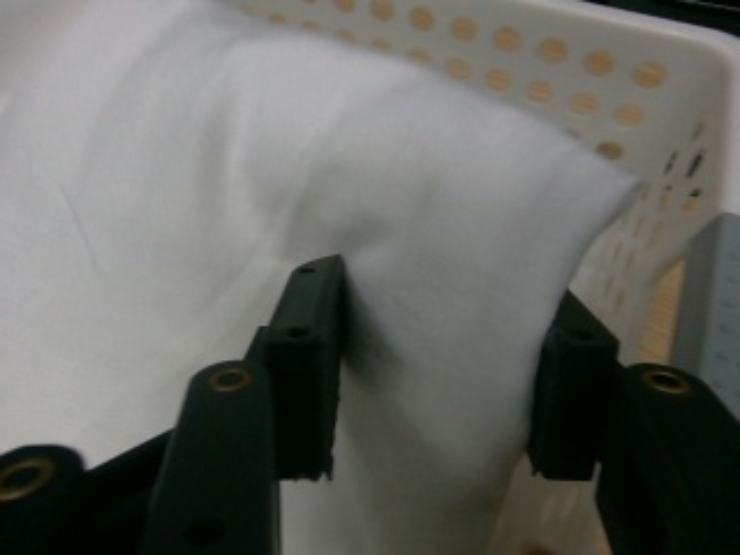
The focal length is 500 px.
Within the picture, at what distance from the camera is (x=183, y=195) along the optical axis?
0.177 metres

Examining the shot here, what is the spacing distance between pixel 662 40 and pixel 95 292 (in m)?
0.204

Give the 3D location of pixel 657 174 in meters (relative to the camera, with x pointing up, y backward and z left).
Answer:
(0.034, -0.165, -0.095)

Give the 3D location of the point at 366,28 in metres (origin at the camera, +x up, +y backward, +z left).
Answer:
(0.091, -0.183, 0.001)

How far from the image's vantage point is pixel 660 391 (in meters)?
0.067

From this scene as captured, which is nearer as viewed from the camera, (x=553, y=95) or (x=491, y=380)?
(x=491, y=380)

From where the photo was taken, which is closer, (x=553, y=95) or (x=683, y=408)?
(x=683, y=408)

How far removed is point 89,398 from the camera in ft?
0.555

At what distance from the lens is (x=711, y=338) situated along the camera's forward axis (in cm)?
9.4

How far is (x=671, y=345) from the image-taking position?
10.7cm

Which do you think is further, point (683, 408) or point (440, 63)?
point (440, 63)

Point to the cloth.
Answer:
(165, 174)

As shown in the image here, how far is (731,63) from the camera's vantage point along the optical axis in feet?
0.440

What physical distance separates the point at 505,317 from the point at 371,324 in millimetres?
27

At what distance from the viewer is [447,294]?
0.095m

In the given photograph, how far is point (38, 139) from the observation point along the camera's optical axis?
0.192 metres

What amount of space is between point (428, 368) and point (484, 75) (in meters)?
0.124

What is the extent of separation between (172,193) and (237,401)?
13.3 centimetres
